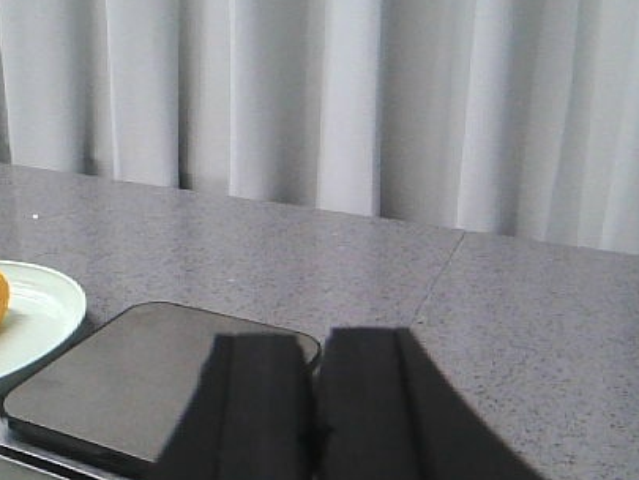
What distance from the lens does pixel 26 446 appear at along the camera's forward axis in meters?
0.41

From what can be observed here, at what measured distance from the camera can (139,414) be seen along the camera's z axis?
1.358ft

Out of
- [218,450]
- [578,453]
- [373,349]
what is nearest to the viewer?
[218,450]

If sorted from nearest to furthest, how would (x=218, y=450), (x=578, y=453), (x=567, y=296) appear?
(x=218, y=450), (x=578, y=453), (x=567, y=296)

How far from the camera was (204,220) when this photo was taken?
79.2cm

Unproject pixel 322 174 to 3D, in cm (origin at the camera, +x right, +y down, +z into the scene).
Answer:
(0.3, -7.0, 82.7)

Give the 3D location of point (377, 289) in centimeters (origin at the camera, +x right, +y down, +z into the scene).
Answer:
(4.8, 4.0, 64.3)

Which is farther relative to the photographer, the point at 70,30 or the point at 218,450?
the point at 70,30

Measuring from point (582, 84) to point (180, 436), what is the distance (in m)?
0.71

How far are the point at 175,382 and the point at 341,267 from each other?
267 millimetres

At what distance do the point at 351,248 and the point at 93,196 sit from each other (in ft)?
1.02

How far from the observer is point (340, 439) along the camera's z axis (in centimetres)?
8.7

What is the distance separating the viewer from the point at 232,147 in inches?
32.61

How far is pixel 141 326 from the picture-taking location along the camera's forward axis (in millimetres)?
492

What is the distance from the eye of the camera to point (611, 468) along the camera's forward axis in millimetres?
440

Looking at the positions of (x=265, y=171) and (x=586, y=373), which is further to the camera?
(x=265, y=171)

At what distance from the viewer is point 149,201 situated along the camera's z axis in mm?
842

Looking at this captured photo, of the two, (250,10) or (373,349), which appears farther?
(250,10)

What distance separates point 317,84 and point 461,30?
164mm

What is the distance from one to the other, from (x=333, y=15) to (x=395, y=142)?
0.488ft

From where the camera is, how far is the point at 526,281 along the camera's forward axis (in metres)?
0.67

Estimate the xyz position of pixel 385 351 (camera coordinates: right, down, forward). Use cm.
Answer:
(0.9, 1.5, 10.4)

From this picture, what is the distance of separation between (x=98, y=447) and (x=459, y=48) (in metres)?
0.53
